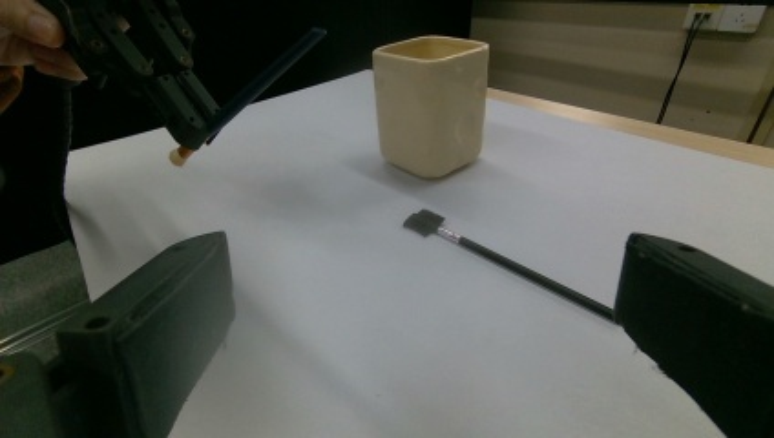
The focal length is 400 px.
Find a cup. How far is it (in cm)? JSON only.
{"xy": [431, 104], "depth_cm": 32.3}
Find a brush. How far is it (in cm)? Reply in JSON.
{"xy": [532, 276], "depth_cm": 25.6}
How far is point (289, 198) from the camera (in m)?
0.36
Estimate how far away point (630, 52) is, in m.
1.29
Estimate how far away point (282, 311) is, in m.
0.25
